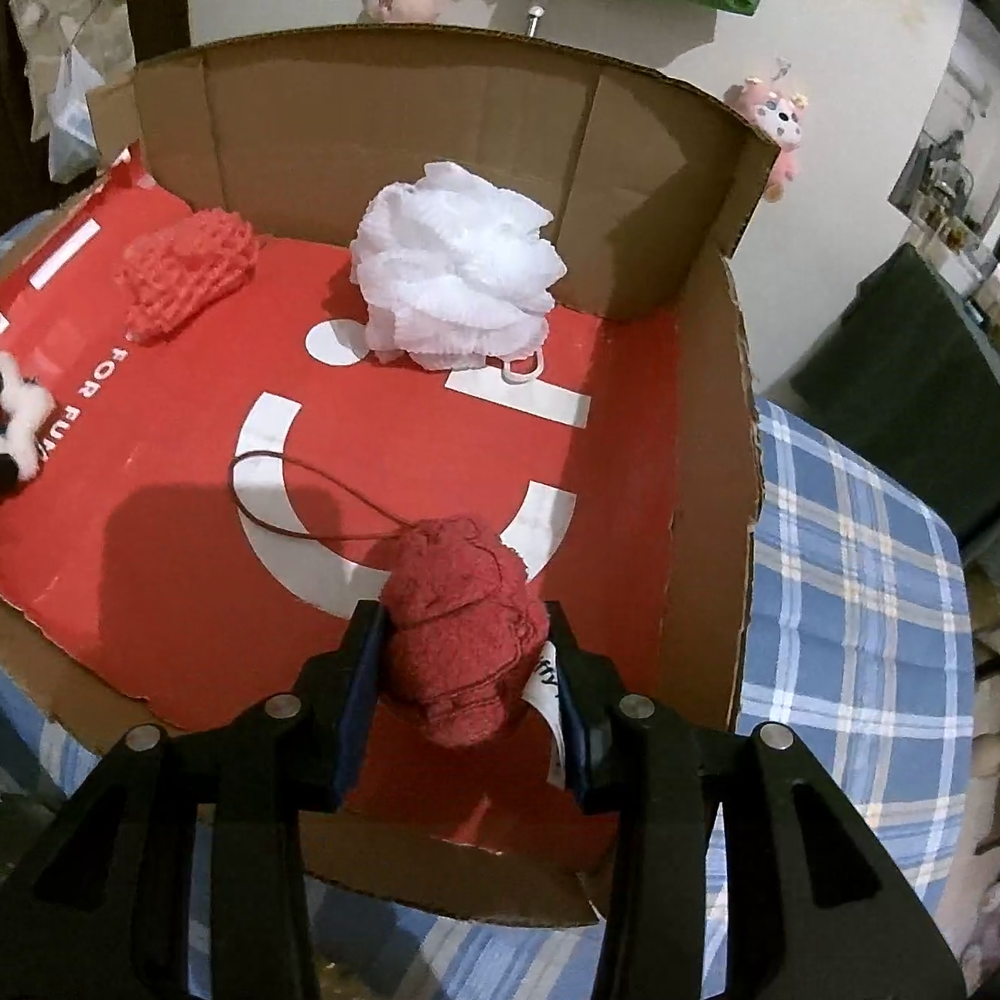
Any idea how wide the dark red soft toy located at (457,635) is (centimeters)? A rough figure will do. 4 cm.
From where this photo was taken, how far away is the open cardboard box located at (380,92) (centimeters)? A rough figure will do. 17 cm.
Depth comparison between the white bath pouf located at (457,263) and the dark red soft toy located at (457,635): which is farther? The white bath pouf.
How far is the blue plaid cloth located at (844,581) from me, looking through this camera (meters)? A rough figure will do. 0.18 m.
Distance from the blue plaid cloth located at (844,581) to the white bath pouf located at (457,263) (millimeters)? 237 mm.
